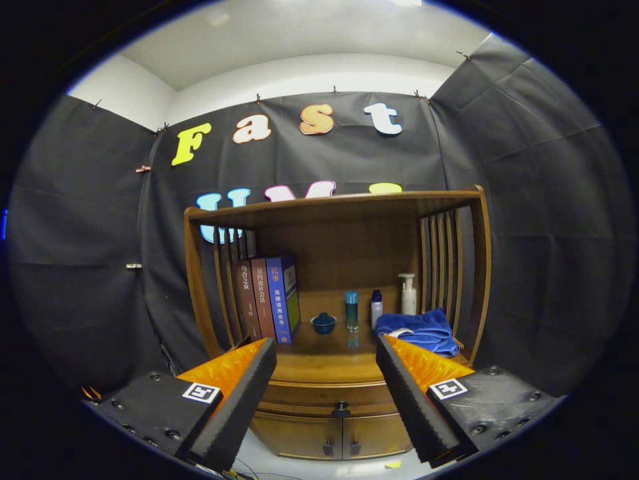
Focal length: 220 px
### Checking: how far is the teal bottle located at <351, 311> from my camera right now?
571 mm

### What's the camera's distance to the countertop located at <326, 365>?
393 mm

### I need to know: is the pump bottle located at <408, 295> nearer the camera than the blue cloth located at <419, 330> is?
nope

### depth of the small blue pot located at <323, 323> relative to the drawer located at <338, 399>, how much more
244 mm

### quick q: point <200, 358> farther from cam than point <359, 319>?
yep

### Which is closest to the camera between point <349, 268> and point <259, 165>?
point <349, 268>

